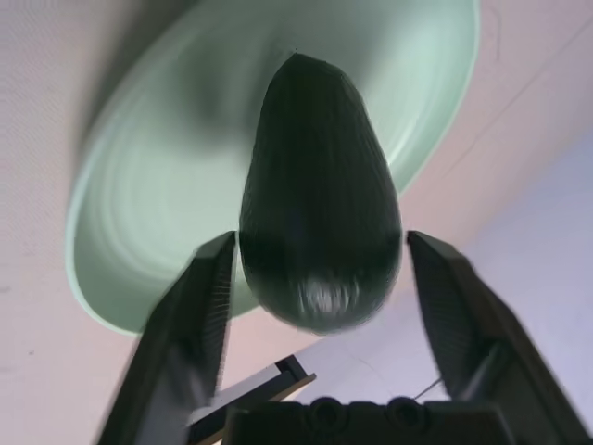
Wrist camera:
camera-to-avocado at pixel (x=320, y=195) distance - 11.5 cm.
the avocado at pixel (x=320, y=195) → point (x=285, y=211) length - 1.2 cm.
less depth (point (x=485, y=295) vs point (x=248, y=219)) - Point (x=485, y=295).
